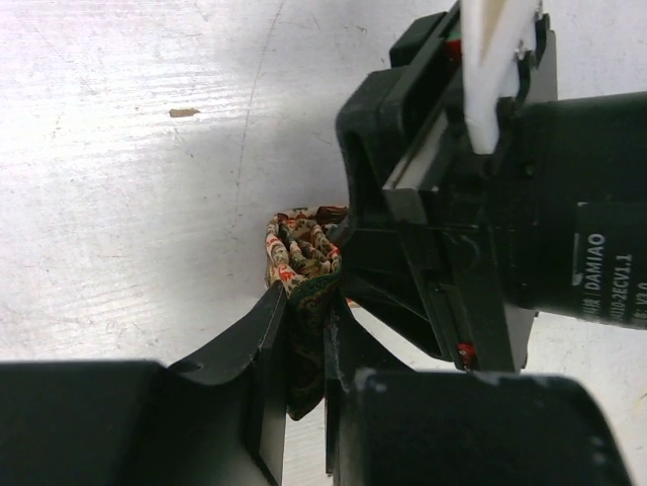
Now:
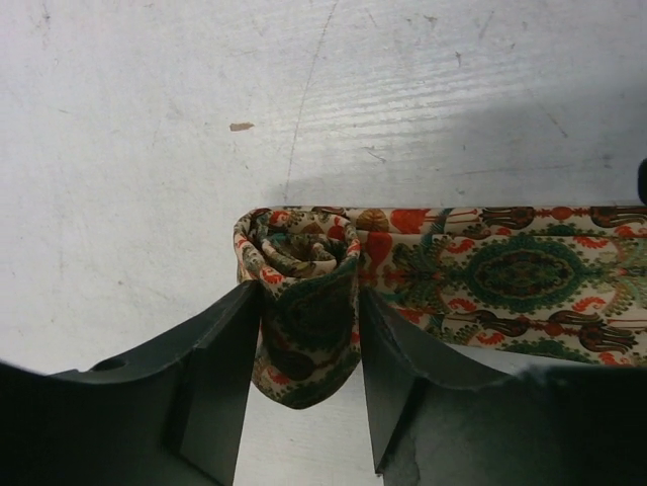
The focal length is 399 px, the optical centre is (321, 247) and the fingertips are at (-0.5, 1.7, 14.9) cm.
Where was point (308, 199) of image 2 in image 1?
[263, 185]
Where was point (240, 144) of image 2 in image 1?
[182, 131]
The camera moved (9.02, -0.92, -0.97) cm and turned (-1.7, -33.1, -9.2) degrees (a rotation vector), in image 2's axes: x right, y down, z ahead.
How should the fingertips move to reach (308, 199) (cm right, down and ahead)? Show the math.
In image 1: (263, 185)
Lens distortion: small
Without the rotation = (263, 185) rotated by (1.7, 33.1, 9.2) degrees = (519, 177)
Disparity in x = 519 - 308 = 211 px
Pixels from centre = 519 - 321 = 198 px
Depth = (focal length × move right - pixels from centre × move ahead) / disparity = (399 × 9.02 - 198 × (-0.97)) / 211 = (3598.98 - (-192.06)) / 211 = 3791.04 / 211 = 18.0 cm
Right of the camera = (x - centre x) × depth / focal length = (308 - 321) × 18.0 / 399 = -0.6 cm
Down from the camera = (y - centre y) × depth / focal length = (199 - 247) × 18.0 / 399 = -2.2 cm
From the fingertips = (right, down, depth) - fingertips = (-0.6, -2.2, 18.0) - (-0.5, 1.7, 14.9) = (-0.1, -3.9, 3.1) cm
Between the fingers? no
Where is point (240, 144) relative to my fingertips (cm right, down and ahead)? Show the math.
In image 1: (182, 131)
Lens distortion: small
Without the rotation = (182, 131) rotated by (1.7, 33.1, 9.2) degrees = (440, 118)
Disparity in x = 440 - 240 = 200 px
Pixels from centre = 440 - 321 = 119 px
Depth = (focal length × move right - pixels from centre × move ahead) / disparity = (399 × 9.02 - 119 × (-0.97)) / 200 = (3598.98 - (-115.43)) / 200 = 3714.41 / 200 = 18.6 cm
Right of the camera = (x - centre x) × depth / focal length = (240 - 321) × 18.6 / 399 = -3.8 cm
Down from the camera = (y - centre y) × depth / focal length = (144 - 247) × 18.6 / 399 = -4.8 cm
From the fingertips = (right, down, depth) - fingertips = (-3.8, -4.8, 18.6) - (-0.5, 1.7, 14.9) = (-3.3, -6.5, 3.7) cm
Between the fingers? no
